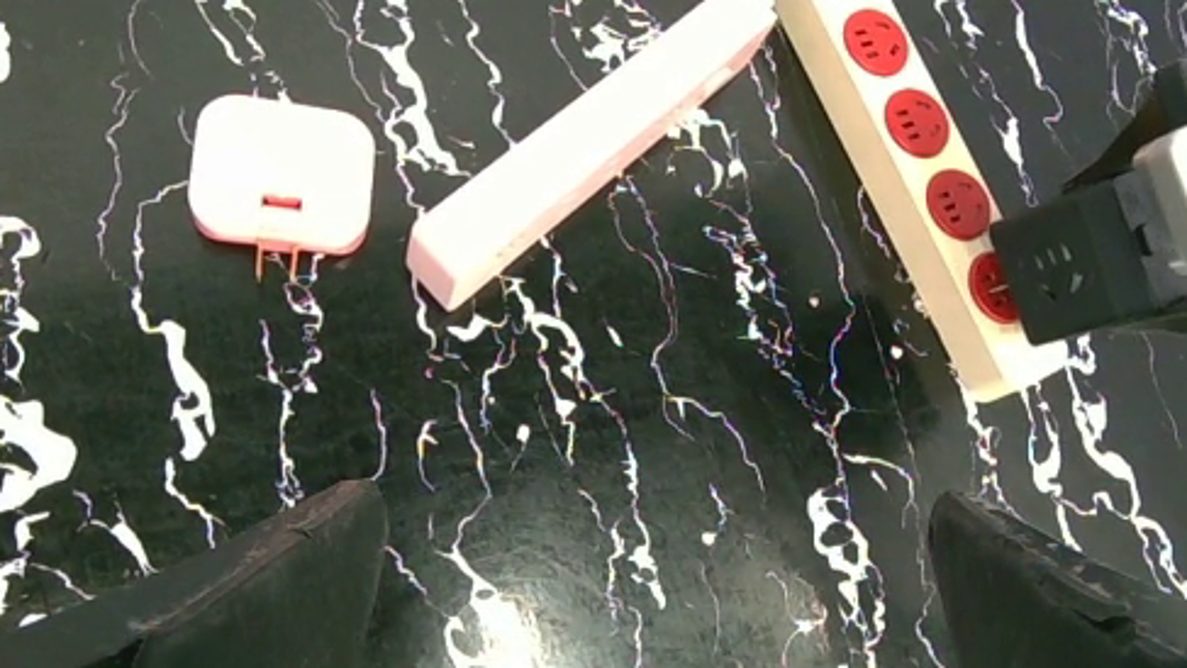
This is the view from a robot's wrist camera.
Judging by the image, how wide do you think the pink square adapter at 281,169 is? Measure in cm. Round it. Number only. 6
I'm trying to tell which is farther from the camera, the pink square adapter at 281,169 or the white power strip at 924,186. white power strip
